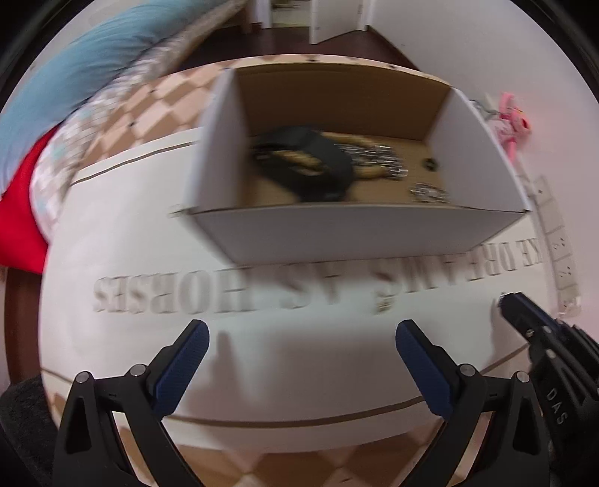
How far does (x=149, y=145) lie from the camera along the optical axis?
184 mm

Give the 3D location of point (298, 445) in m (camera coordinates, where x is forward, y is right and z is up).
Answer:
(0.107, -0.002, -0.120)

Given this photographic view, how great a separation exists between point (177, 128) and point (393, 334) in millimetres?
270

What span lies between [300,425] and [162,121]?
315 millimetres

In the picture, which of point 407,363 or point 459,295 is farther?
point 459,295

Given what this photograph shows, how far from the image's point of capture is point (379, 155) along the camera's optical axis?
166mm

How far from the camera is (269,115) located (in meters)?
0.159

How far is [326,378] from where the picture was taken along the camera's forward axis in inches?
4.83

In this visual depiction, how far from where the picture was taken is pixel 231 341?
5.08 inches

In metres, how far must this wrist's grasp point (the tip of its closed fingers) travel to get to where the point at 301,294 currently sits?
0.014

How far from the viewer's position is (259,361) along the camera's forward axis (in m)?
0.126

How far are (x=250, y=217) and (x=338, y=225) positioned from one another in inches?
1.42

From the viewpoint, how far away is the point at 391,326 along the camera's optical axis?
0.133 m

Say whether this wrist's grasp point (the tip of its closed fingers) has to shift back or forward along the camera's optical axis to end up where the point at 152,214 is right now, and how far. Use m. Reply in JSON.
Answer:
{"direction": "forward", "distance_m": 0.026}

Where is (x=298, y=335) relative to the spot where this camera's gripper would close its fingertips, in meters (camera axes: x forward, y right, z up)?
(0.001, -0.001, -0.013)

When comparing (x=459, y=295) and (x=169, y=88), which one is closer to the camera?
(x=459, y=295)

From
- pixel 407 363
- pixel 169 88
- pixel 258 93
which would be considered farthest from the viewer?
pixel 169 88

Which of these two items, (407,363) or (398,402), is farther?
(398,402)

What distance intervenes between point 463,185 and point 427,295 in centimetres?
9.2

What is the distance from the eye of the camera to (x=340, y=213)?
8.5 centimetres

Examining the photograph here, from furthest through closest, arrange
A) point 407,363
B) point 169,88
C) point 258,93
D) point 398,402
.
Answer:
point 169,88 > point 258,93 > point 398,402 > point 407,363

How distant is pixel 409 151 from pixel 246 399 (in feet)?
0.761

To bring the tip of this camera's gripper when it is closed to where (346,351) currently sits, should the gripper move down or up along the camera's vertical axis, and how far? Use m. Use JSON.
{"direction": "down", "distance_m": 0.024}

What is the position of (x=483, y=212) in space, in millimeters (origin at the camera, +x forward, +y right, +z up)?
(82, 87, 20)

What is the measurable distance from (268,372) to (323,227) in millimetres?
91

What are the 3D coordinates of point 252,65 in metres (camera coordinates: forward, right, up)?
(0.114, -0.033, 0.128)

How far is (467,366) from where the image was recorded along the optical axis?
6.3 cm
